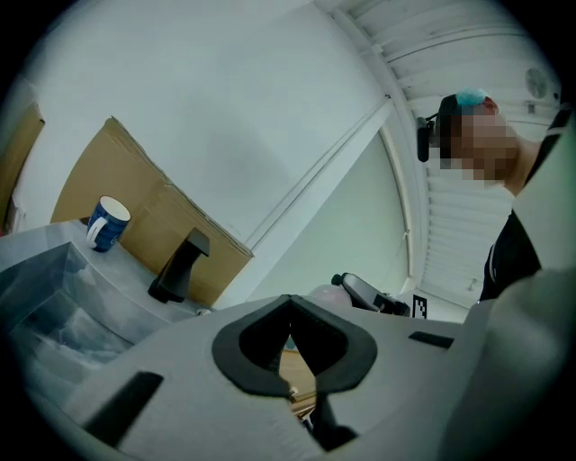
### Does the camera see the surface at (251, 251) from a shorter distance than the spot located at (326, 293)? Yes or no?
No

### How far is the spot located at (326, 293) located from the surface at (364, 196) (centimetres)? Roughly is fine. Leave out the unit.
104

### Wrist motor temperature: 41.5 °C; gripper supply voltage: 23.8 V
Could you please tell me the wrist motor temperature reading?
41.5 °C

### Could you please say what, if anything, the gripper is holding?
The gripper does not appear to be holding anything.

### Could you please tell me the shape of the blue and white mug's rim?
Round

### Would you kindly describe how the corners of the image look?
The corners are dark, with heavy vignetting from the wide-angle lens.

